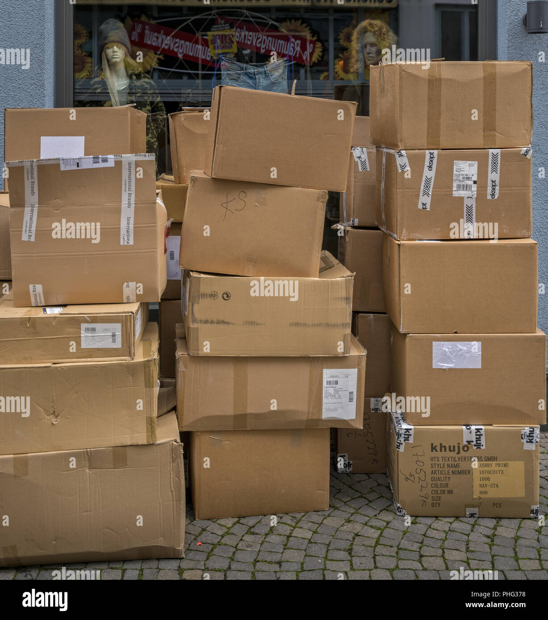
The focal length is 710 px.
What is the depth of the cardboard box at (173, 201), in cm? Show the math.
Edge pixels: (172, 176), (172, 221)
Physical size: about 24.5 cm
Size in the image = 221 - 176 = 45 px
Depth = focal length * physical size / size in the image = 710 * 24.5 / 45 = 386.6 cm
